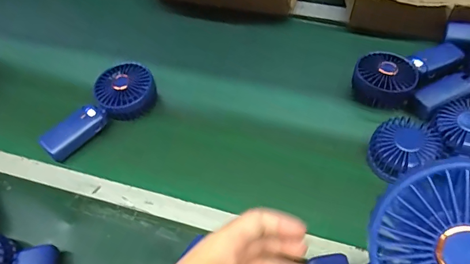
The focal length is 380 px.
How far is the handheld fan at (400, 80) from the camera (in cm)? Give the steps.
Endpoints: (352, 75), (462, 61)
Real size ≈ 16.6 cm
Size in pixels = sqrt((462 - 352)^2 + (75 - 61)^2) = 111 px
Distance from the camera = focal length * real size / size in pixels = 380 * 16.6 / 111 = 56.8 cm
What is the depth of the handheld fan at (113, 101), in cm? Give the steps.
Endpoints: (38, 142), (153, 75)
Real size ≈ 19.5 cm
Size in pixels = sqrt((153 - 38)^2 + (142 - 75)^2) = 133 px
Distance from the camera = focal length * real size / size in pixels = 380 * 19.5 / 133 = 55.7 cm
